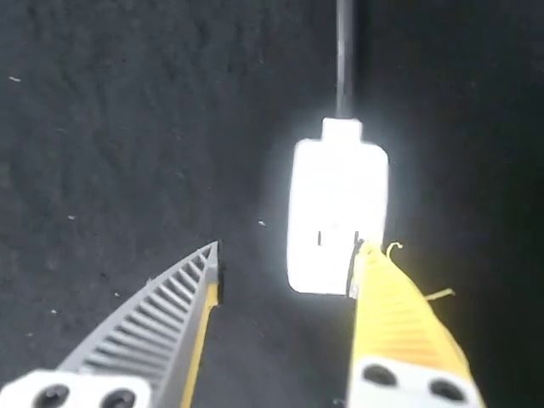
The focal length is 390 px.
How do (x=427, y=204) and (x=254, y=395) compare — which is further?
(x=254, y=395)

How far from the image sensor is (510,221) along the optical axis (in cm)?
13.9

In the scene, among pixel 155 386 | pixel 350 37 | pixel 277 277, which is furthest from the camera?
pixel 277 277

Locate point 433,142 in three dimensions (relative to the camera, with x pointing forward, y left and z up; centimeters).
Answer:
(13.6, -6.0, 2.0)

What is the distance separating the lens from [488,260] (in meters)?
0.143

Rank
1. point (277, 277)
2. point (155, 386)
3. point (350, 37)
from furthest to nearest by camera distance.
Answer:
point (277, 277)
point (350, 37)
point (155, 386)

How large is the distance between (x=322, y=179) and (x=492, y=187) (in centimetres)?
6.2

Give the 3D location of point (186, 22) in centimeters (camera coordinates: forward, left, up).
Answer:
(13.3, 2.6, 6.0)

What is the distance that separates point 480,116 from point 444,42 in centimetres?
2.8

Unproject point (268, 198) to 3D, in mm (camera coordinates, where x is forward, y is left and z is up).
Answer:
(144, -2, 0)

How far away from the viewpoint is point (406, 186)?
0.458 ft

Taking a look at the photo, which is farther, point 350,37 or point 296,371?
point 296,371

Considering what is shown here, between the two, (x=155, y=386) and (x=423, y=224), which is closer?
(x=155, y=386)

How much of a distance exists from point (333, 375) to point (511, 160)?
10.5cm

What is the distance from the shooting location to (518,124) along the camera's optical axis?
0.132 metres

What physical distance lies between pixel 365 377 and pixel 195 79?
0.107m

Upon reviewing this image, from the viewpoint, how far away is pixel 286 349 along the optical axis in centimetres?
15.7

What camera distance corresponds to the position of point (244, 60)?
13.4 centimetres

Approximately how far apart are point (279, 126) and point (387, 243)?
0.194ft

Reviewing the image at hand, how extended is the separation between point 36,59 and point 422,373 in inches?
6.02

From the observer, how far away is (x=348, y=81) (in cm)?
13.3

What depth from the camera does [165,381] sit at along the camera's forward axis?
76 mm

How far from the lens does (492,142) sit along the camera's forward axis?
0.439 feet
